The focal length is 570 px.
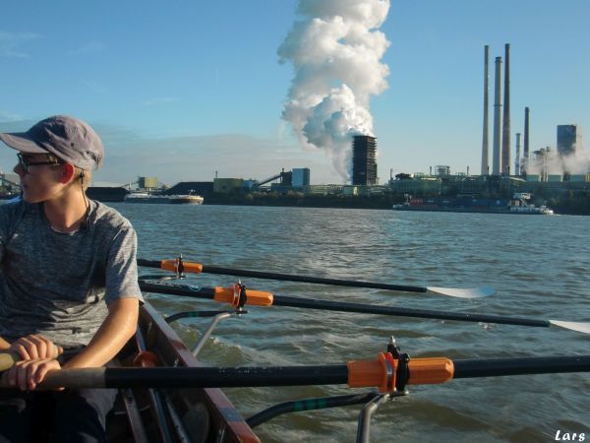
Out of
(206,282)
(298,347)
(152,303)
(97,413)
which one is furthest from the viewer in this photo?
(206,282)

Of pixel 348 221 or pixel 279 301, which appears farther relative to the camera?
pixel 348 221

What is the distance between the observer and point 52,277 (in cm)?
270

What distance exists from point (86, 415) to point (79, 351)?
0.33 meters

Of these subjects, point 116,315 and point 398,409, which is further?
point 398,409

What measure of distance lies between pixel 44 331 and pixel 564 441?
439 cm

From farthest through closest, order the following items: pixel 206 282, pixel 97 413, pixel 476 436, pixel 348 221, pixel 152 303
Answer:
pixel 348 221, pixel 206 282, pixel 152 303, pixel 476 436, pixel 97 413

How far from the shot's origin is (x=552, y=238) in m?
34.8

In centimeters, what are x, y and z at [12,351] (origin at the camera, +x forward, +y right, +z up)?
(237, -118, -54)

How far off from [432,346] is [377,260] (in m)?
11.4

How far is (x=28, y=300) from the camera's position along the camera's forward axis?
274cm

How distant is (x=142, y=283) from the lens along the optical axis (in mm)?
5273

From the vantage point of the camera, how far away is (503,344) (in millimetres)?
7602

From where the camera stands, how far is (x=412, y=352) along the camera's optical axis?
23.3 feet

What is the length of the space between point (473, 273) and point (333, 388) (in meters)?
11.3

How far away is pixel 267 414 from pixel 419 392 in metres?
3.00

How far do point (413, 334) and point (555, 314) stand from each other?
3761 mm

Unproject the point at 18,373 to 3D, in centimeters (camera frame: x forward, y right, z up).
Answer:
(224, -109, -60)

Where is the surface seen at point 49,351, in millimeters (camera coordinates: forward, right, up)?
(2445, -1056, -561)

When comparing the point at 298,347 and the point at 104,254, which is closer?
the point at 104,254

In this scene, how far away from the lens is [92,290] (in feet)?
9.13

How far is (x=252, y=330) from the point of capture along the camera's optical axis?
803 cm

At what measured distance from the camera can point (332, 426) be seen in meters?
5.04
